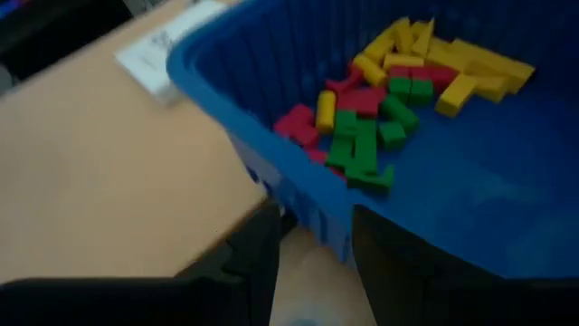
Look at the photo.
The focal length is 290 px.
How far away from the viewer does point x=482, y=23 sit?
A) 0.66 m B) 0.43 m C) 1.00 m D) 1.53 m
B) 0.43 m

Any idea how far point x=561, y=135 is from point x=434, y=37?
A) 0.41 m B) 0.24 m C) 0.13 m D) 0.08 m
B) 0.24 m

How distant is point x=386, y=261 from point x=431, y=52?
A) 0.14 m B) 0.26 m C) 0.48 m D) 0.91 m
C) 0.48 m

